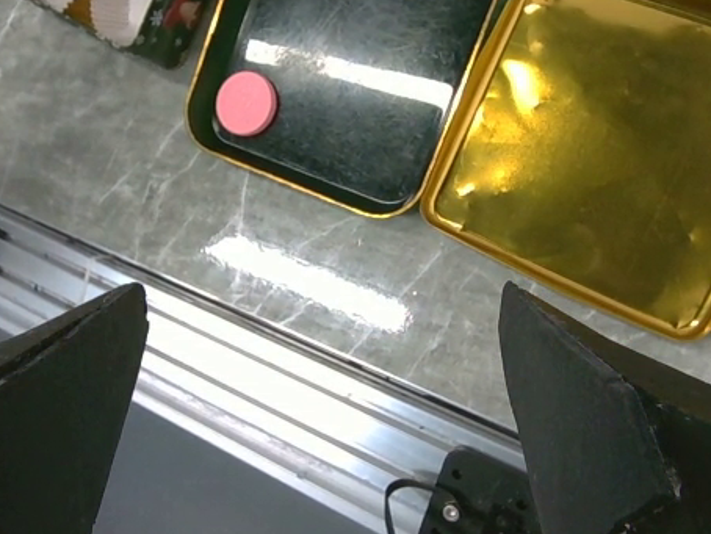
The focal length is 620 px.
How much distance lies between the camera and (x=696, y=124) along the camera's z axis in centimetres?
33.8

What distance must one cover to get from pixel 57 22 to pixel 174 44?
13.7cm

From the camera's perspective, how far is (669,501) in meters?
0.073

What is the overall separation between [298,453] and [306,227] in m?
0.154

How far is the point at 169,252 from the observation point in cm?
45.7

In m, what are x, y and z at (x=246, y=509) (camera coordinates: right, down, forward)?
(-0.077, 0.170, 0.441)

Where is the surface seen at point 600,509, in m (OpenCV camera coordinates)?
(0.036, 0.035, 0.093)

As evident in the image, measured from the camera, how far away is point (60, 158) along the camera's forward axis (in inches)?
19.25

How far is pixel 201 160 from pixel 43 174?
154mm

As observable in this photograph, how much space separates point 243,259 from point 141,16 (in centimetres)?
20.2

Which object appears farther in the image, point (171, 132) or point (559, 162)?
point (171, 132)

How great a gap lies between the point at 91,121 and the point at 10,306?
172 mm

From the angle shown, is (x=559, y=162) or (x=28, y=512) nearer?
(x=28, y=512)

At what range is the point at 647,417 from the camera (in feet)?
0.257

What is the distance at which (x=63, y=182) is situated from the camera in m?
0.489

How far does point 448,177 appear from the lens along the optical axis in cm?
38.1

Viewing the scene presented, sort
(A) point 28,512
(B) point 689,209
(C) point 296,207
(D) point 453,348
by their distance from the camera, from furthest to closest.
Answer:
(C) point 296,207, (D) point 453,348, (B) point 689,209, (A) point 28,512

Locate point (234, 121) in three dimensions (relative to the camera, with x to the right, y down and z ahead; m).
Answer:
(-0.085, -0.102, 0.421)

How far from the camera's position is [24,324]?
505 mm

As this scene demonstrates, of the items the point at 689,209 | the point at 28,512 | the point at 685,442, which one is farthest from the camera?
the point at 689,209

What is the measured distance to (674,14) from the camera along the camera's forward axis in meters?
0.338

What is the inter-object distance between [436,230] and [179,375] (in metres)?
0.218
